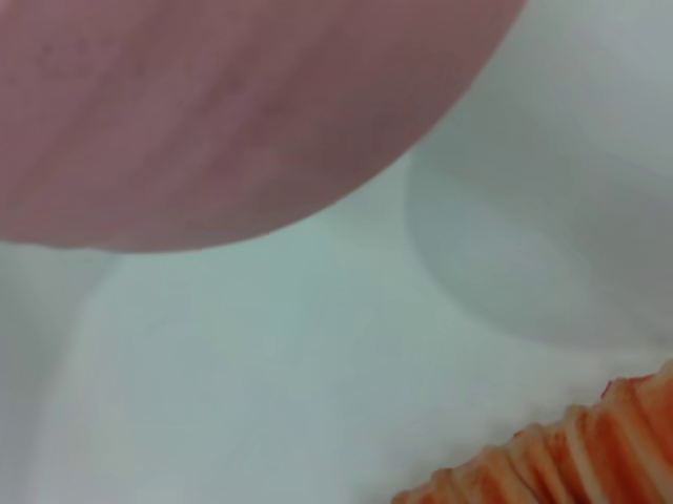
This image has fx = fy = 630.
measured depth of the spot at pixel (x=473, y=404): 21.5 cm
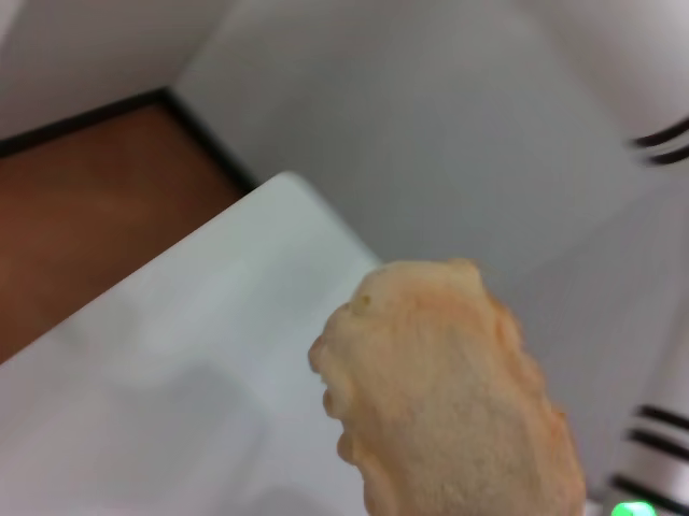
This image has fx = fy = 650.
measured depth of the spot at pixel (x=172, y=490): 40.5 cm
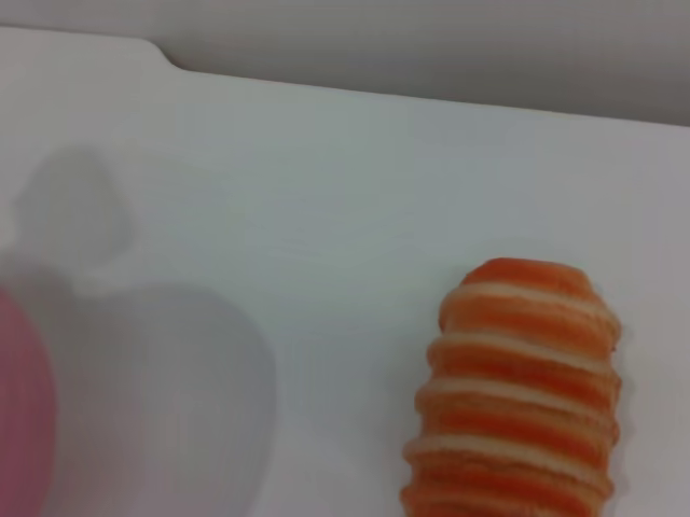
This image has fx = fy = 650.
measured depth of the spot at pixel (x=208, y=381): 26.8 cm
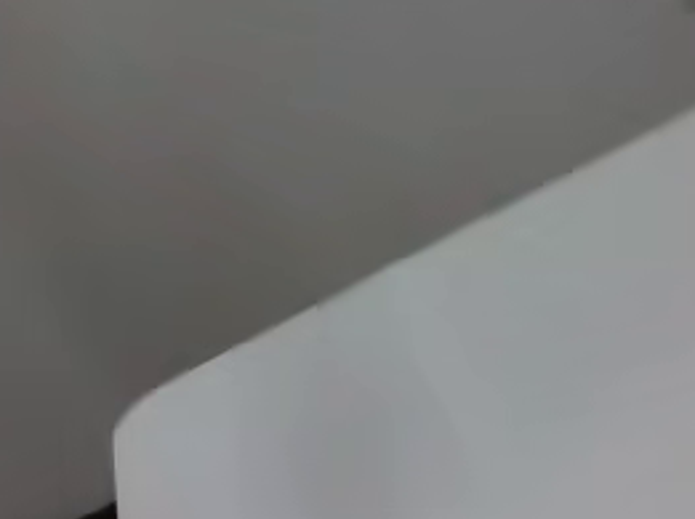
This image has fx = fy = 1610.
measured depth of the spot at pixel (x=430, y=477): 64.3 cm
